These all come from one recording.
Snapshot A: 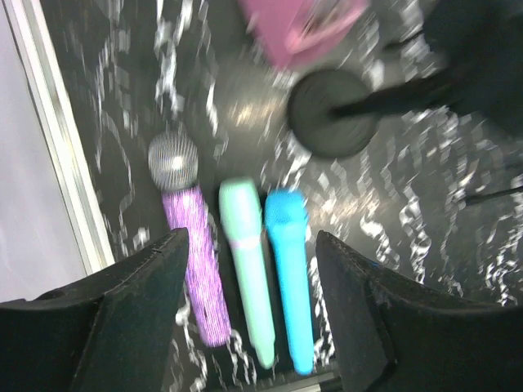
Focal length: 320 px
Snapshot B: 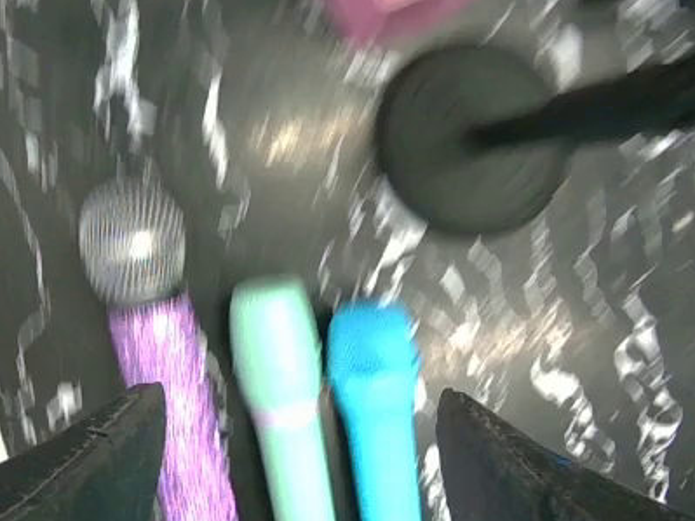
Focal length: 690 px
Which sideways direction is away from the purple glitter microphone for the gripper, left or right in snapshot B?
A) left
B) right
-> B
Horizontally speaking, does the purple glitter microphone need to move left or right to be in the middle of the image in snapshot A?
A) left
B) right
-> B
